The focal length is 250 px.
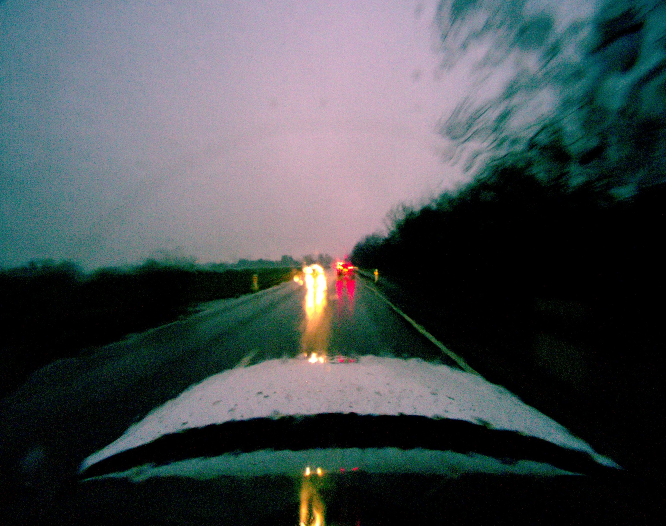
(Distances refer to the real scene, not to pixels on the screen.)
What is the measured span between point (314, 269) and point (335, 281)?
13.0 meters

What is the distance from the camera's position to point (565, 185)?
25.6ft

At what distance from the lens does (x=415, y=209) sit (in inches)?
768

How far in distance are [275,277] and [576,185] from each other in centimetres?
2452

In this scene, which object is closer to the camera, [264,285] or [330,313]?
[330,313]

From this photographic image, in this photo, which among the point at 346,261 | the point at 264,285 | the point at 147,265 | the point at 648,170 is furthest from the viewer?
the point at 346,261

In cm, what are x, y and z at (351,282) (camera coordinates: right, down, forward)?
(139, 207, 2470)

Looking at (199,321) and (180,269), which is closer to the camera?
(199,321)

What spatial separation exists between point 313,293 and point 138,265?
936cm

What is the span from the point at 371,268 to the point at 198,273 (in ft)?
40.6

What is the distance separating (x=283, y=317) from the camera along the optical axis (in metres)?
7.05

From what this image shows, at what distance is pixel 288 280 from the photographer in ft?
90.0

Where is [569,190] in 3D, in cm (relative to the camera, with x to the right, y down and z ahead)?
(710, -216, 763)

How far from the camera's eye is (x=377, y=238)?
4189 cm

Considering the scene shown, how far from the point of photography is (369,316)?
7.17 m

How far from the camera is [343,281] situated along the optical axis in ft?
81.1

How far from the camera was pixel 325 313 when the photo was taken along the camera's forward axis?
7813 millimetres

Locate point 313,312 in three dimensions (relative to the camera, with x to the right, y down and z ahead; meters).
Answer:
(-0.75, 1.59, 7.86)

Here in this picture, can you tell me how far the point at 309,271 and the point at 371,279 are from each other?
18527 millimetres

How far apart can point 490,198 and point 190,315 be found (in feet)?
44.2

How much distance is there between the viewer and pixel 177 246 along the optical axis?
47.2 feet

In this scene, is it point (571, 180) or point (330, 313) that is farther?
point (571, 180)

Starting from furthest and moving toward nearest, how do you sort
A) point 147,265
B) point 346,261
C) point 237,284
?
point 237,284
point 346,261
point 147,265
